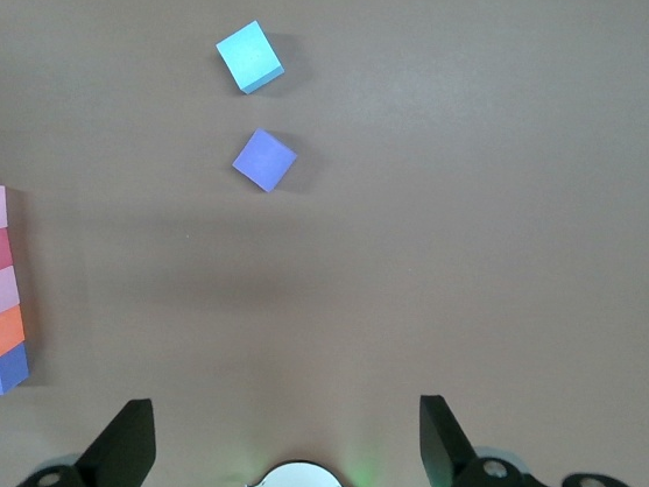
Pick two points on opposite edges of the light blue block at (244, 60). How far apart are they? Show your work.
Physical size ~ 5.7 cm
Edge pixels: (230, 69), (270, 46)
Apparent size = sqrt((270 - 230)**2 + (69 - 46)**2) = 46 px
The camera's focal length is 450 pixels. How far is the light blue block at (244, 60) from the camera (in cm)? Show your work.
Distance from the camera = focal length * physical size / apparent size = 450 * 5.7 / 46 = 55.8 cm
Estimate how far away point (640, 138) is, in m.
0.616
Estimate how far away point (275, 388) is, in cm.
71.3
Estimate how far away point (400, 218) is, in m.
0.650
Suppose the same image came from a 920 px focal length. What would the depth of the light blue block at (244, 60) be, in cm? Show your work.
Distance from the camera = focal length * physical size / apparent size = 920 * 5.7 / 46 = 114.0 cm
